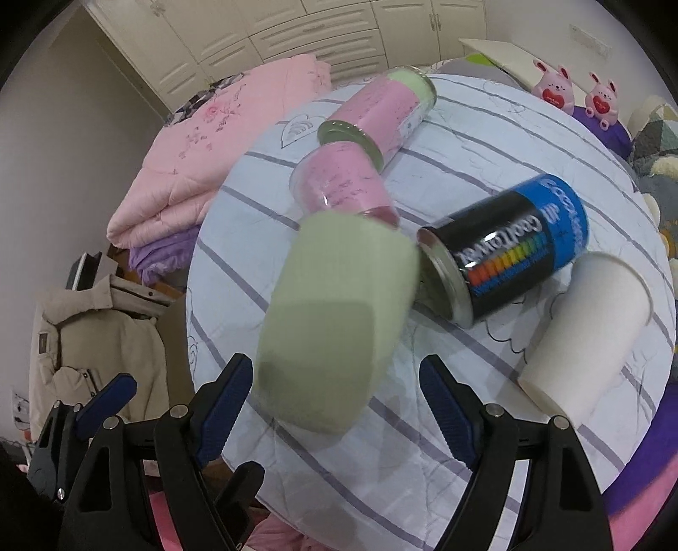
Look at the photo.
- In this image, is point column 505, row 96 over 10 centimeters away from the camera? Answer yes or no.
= Yes.
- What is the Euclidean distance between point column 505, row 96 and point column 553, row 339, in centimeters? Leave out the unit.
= 32.8
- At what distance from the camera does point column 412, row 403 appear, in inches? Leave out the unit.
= 5.7
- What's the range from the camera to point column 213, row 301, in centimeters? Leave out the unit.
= 21.9
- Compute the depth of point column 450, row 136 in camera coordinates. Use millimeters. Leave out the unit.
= 214
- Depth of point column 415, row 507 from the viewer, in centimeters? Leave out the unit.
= 11.5
